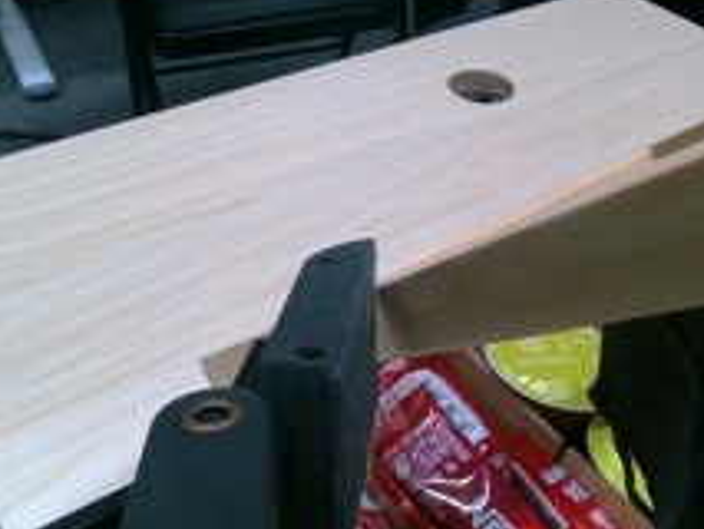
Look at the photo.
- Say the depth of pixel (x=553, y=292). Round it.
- 8 cm
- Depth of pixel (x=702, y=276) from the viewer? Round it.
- 6 cm
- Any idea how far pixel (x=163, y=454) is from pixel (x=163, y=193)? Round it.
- 38 cm
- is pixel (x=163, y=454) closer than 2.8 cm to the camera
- no
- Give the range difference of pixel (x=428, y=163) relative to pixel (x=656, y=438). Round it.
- 37 cm
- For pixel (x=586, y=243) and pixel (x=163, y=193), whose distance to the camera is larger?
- pixel (x=163, y=193)
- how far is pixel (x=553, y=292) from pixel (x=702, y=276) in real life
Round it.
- 2 cm
